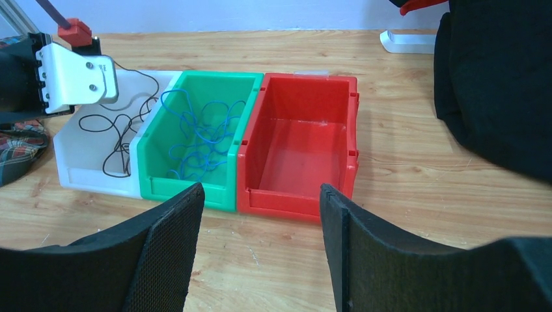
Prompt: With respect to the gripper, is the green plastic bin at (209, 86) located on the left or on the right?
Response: Left!

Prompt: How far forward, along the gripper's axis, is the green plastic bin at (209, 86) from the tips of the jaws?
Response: 25.0 centimeters in the pointing direction.

